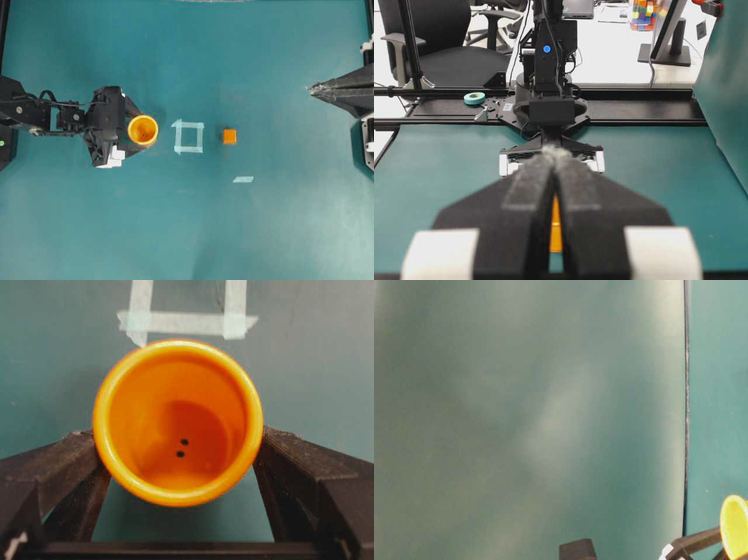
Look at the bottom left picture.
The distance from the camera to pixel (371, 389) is 0.183 m.
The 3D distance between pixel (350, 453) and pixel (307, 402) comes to 0.031 m.
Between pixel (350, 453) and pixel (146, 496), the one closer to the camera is pixel (146, 496).
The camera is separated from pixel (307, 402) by 0.182 m.
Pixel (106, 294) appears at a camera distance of 0.208 m.
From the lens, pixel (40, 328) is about 0.201 m away.
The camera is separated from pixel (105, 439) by 0.120 m.
